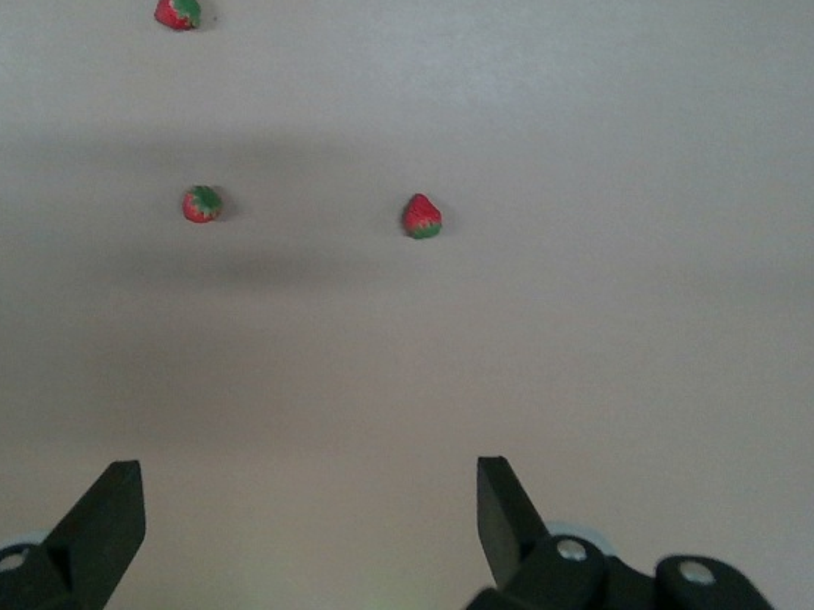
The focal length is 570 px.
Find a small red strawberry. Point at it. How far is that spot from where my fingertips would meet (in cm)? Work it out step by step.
Where the fingertips would meet: at (310, 467), depth ~ 16.4 cm
Small red strawberry: at (203, 206), depth ~ 48.9 cm
Forward = object depth - fingertip depth = 48.9 - 16.4 = 32.5 cm
Right of the fingertips ~ -11.4 cm
Down from the fingertips ~ -10.7 cm
Distance = sqrt(forward**2 + right**2 + down**2) = sqrt(32.5**2 + (-11.4)**2 + (-10.7)**2) = 36.1 cm
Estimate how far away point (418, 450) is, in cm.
58.3
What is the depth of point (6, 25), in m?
0.472
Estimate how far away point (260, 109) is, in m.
0.489
